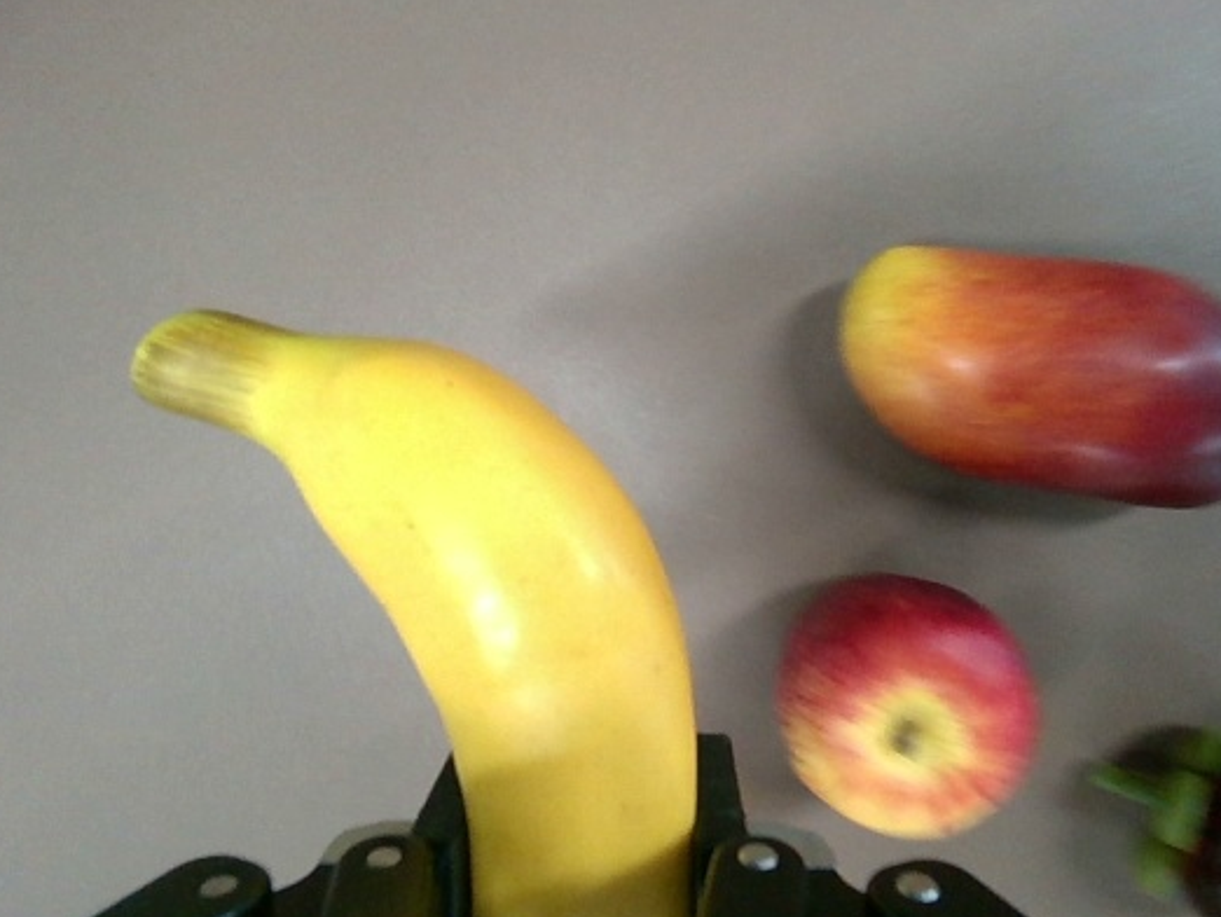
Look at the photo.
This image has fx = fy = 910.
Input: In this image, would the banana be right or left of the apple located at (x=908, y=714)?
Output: left
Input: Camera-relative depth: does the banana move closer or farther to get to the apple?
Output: farther
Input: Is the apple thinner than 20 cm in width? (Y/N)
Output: Y.
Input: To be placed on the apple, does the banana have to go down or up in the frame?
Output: down
